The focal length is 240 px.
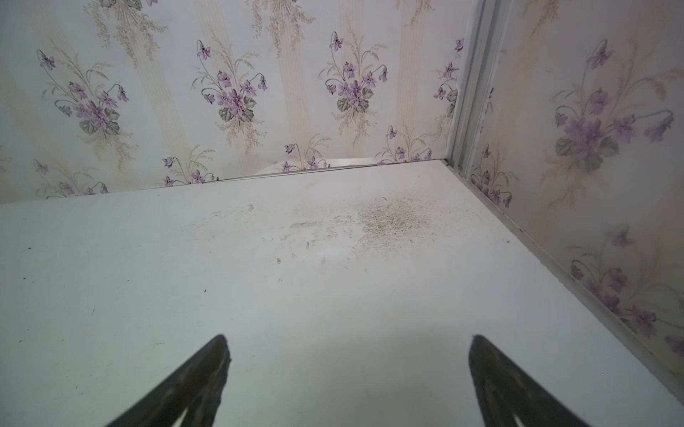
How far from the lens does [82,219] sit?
1.230 ft

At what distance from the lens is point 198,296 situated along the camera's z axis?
0.252 m

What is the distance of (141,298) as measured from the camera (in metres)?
0.254

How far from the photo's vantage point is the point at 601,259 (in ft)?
0.886

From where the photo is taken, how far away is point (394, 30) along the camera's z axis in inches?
17.21

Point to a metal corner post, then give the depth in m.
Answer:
(467, 80), 0.454 m

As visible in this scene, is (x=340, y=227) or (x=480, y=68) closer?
(x=340, y=227)

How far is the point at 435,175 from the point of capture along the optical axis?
456mm

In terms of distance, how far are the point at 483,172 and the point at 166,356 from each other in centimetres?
51.3

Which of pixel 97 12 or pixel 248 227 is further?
pixel 97 12

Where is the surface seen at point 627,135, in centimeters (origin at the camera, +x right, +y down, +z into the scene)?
(28.5, -7.2, 23.9)

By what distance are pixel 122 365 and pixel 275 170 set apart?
349 millimetres

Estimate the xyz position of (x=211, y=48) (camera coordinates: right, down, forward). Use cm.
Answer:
(-23.1, -27.1, 42.2)

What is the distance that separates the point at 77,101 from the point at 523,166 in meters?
0.761

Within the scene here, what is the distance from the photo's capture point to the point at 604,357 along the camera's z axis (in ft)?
0.631

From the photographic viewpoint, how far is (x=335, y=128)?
52.2cm

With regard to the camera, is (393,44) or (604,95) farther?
(393,44)

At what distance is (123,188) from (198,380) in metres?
0.527
